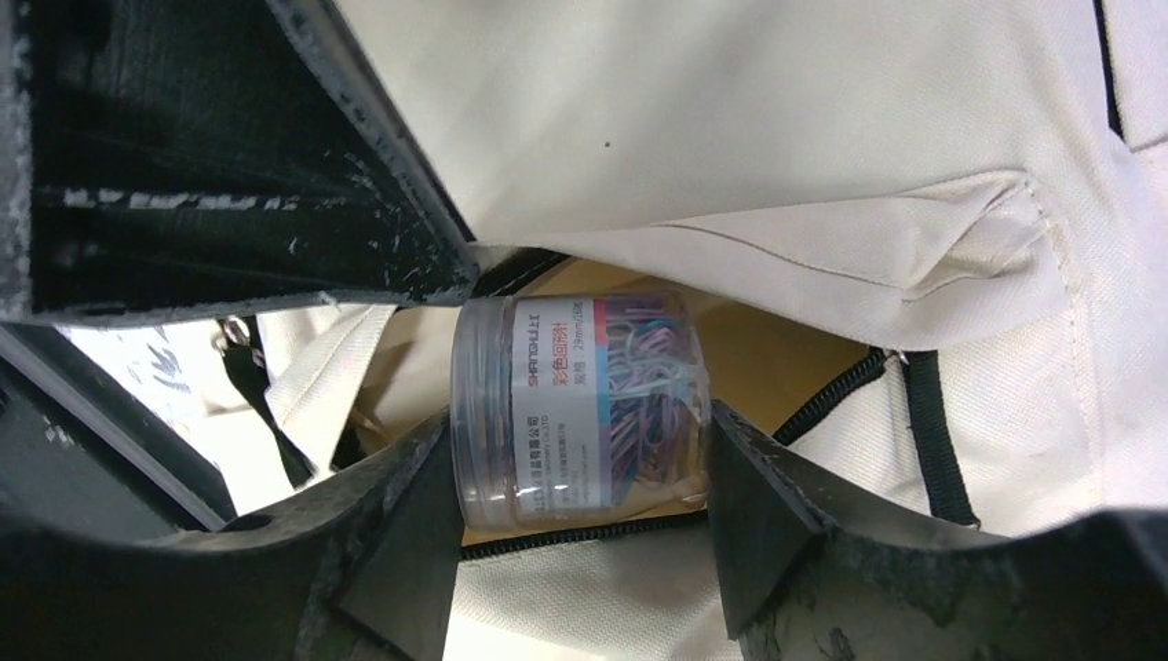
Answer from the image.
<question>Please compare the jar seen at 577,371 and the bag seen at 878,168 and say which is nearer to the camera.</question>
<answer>the jar</answer>
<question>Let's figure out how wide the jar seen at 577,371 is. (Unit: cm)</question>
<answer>5.3cm</answer>
